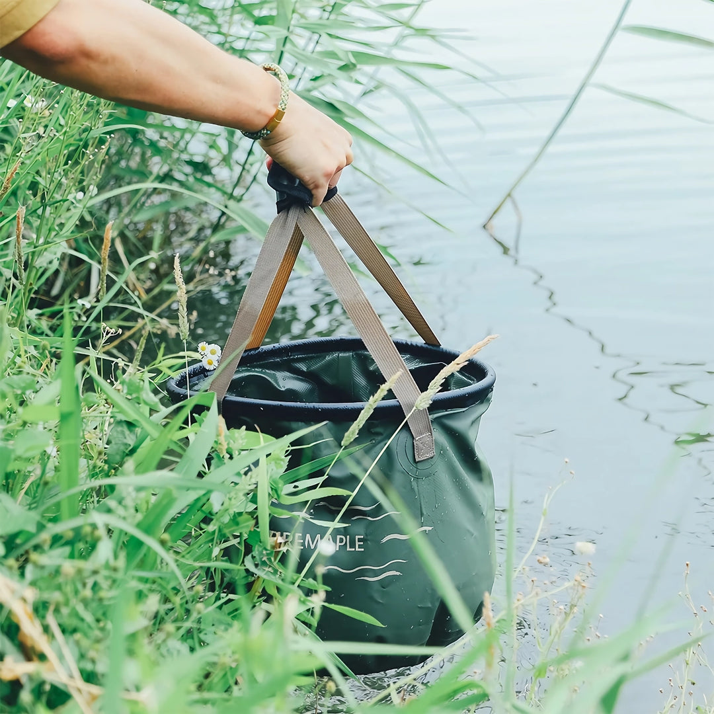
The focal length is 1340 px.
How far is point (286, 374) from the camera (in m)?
1.51
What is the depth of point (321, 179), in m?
1.29
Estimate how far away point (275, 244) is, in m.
1.32
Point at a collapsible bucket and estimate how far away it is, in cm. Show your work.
Pixel: (386, 439)
Edge pixels: (272, 171), (436, 642)
Apparent span = sqrt((436 - 272)^2 + (642 - 171)^2) = 499 px
Physical span: about 48.1 cm
Distance from the camera = focal length * physical span / apparent span = 1340 * 48.1 / 499 = 129.2 cm
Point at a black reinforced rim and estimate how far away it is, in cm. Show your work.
Pixel: (340, 408)
Edge pixels: (166, 385), (494, 377)
Apparent span = sqrt((494 - 166)^2 + (385 - 377)^2) = 328 px
Physical span: about 31.8 cm
Distance from the camera = focal length * physical span / apparent span = 1340 * 31.8 / 328 = 129.9 cm
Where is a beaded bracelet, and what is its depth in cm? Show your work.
Pixel: (279, 104)
Edge pixels: (264, 137), (282, 70)
Apparent span = sqrt((282 - 264)^2 + (137 - 70)^2) = 69 px
Physical span: about 6.5 cm
Distance from the camera = focal length * physical span / apparent span = 1340 * 6.5 / 69 = 126.2 cm
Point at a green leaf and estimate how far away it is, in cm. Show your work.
Pixel: (68, 422)
Edge pixels: (66, 307), (68, 518)
Apparent span = sqrt((68 - 66)^2 + (518 - 307)^2) = 211 px
Physical span: about 15.3 cm
Distance from the camera = focal length * physical span / apparent span = 1340 * 15.3 / 211 = 97.2 cm
